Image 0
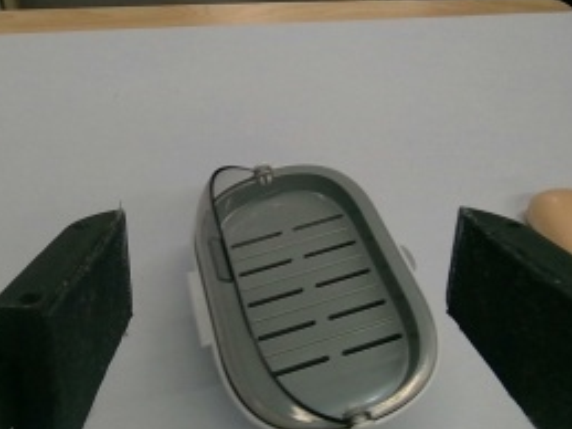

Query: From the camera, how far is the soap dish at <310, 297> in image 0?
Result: ~216mm
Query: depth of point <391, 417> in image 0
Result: ~177mm
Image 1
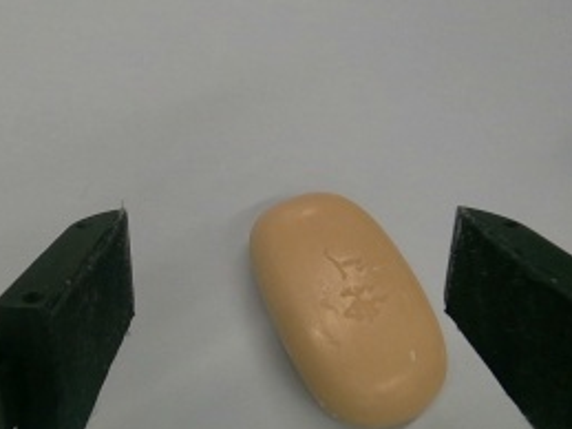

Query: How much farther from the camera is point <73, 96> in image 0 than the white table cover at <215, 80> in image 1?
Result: 73mm
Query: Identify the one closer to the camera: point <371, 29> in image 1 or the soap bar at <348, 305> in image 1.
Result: The soap bar at <348, 305> in image 1
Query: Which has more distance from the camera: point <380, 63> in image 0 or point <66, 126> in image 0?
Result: Point <380, 63> in image 0
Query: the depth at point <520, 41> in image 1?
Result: ~306mm
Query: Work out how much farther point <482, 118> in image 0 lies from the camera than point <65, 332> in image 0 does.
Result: ~334mm
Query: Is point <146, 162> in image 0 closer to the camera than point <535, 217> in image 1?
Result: Nope
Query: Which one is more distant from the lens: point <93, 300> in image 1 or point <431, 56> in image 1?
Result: Point <431, 56> in image 1
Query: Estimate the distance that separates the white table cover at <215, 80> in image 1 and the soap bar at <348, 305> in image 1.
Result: ~143mm
